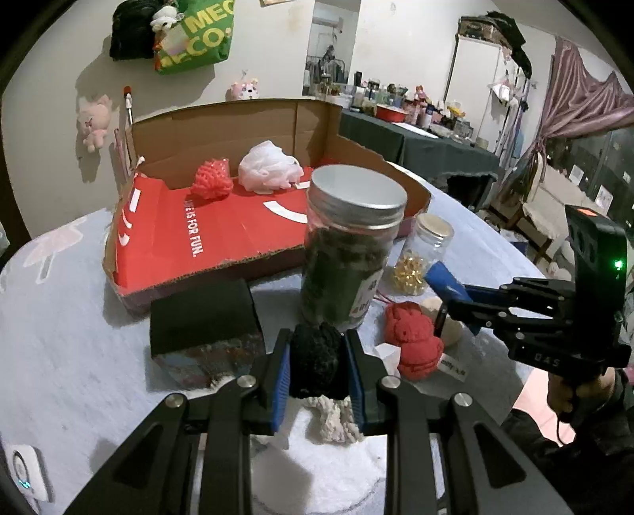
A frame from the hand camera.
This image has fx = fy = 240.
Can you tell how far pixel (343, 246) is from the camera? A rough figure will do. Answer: 5 inches
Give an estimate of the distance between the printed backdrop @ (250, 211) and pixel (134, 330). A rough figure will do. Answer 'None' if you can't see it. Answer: None
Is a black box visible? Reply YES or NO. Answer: YES
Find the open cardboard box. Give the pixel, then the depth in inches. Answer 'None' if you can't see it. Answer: (222, 238), 10 inches
